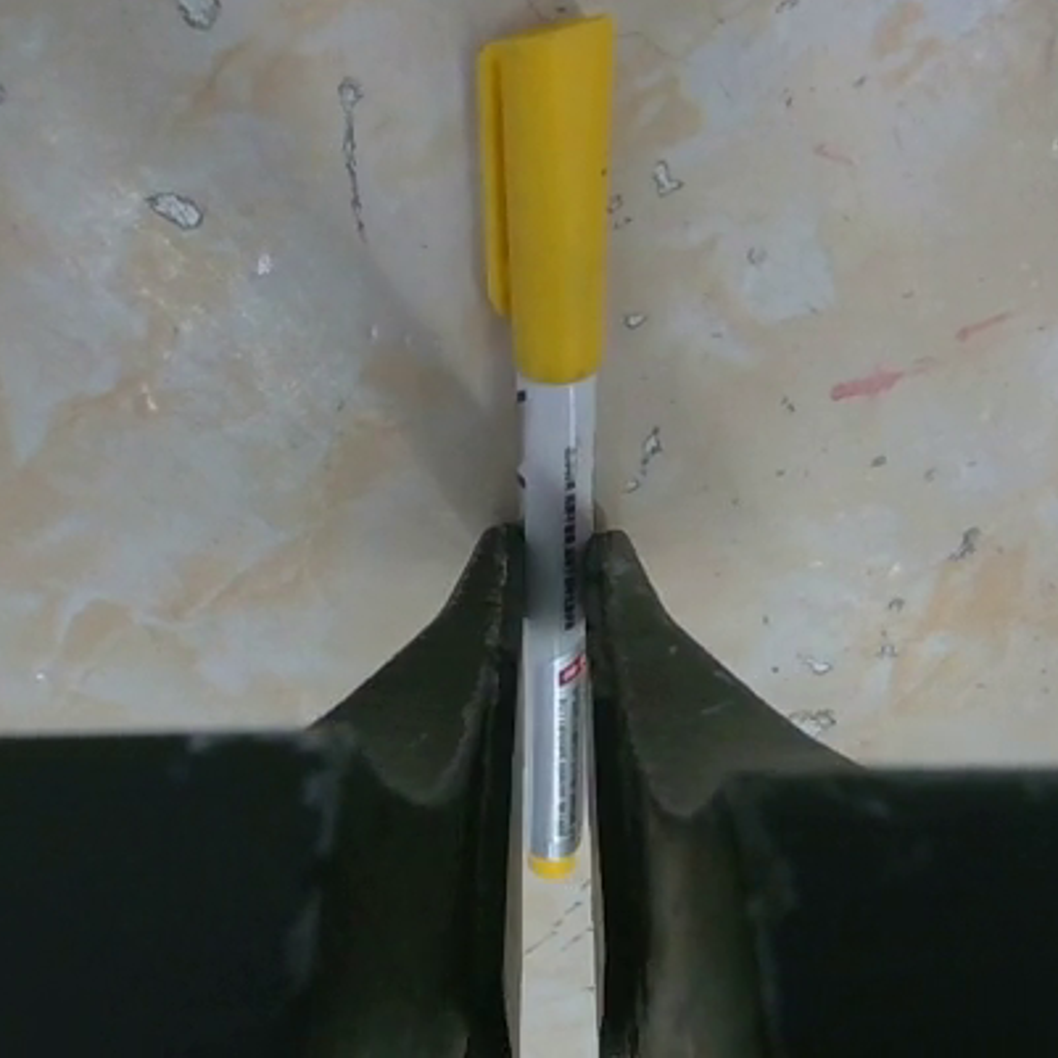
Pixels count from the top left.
> The yellow cap located at column 547, row 80 to the white pen barrel located at column 558, row 412, how far, in inches?
around 1.6 inches
> Report the depth value at the white pen barrel located at column 558, row 412. In inches, please.
around 5.1 inches
> How far into the scene is the yellow cap located at column 547, row 80, counting from the camera, in inches?
around 4.3 inches
